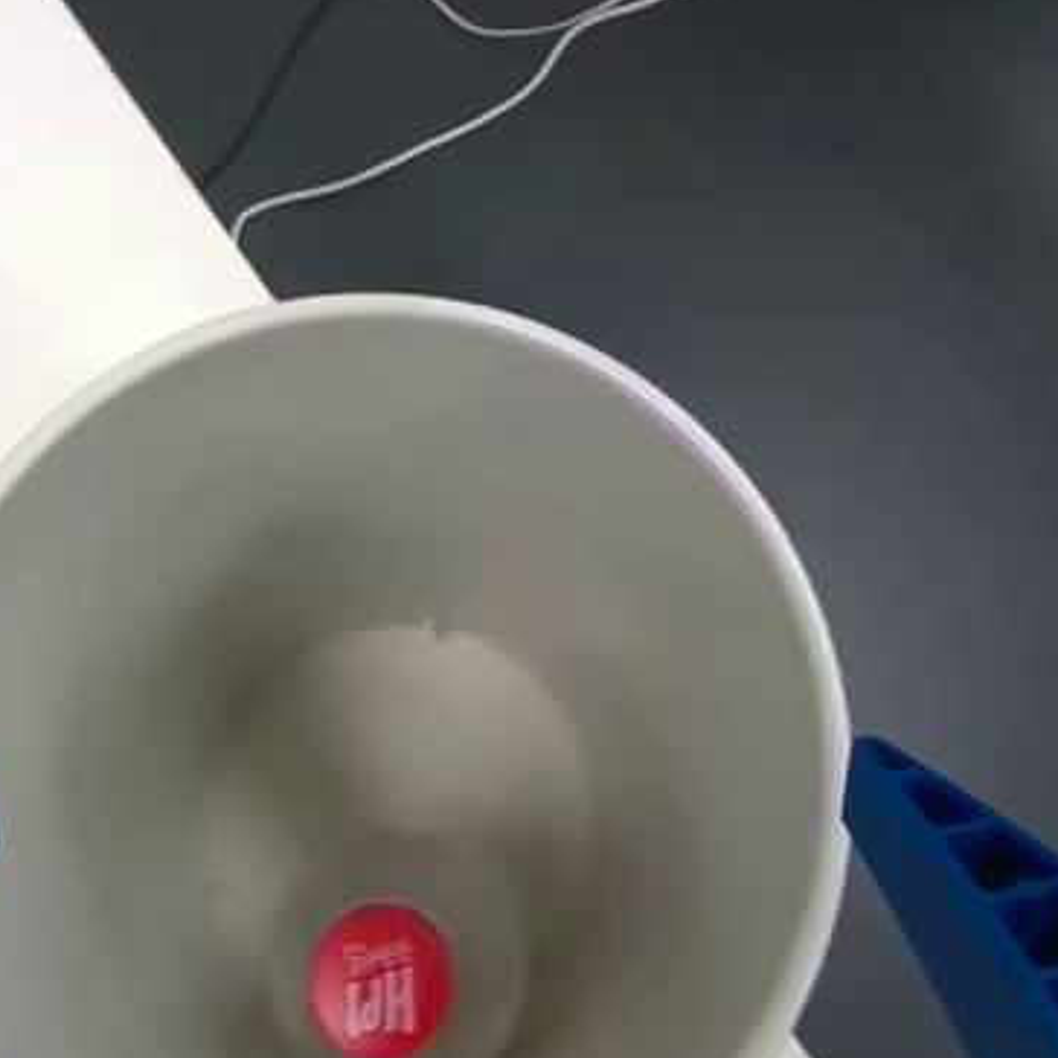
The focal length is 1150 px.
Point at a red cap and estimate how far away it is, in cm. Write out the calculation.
Pixel: (376, 983)
Opposite edges: (309, 983), (451, 983)
Apparent span = 451 - 309 = 142 px
Physical span ≈ 3.0 cm
Depth = focal length × physical span / apparent span = 1150 × 3.0 / 142 = 24.3 cm
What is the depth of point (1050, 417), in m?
1.267
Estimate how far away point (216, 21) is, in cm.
159.0
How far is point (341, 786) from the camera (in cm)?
45.4
